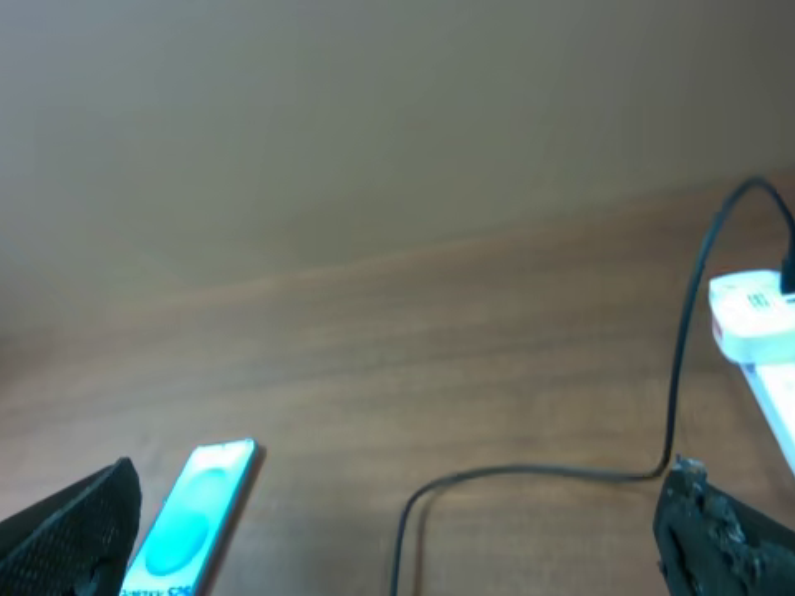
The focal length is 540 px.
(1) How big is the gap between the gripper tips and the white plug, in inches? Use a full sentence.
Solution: The straight-line distance between the gripper tips and the white plug is 13.0 inches.
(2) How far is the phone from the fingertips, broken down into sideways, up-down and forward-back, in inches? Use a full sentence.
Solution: Relative to the gripper's fingertips, the phone is positioned 6.3 inches left, 10.1 inches down and 8.1 inches forward.
